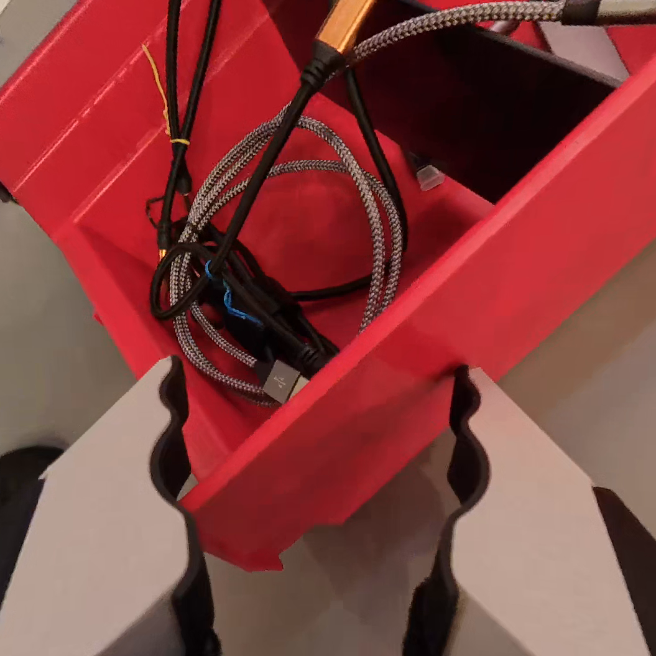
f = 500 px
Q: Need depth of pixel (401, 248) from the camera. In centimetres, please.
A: 19 cm
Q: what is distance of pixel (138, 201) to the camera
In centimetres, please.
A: 26 cm
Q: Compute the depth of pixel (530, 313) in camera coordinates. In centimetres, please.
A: 15 cm
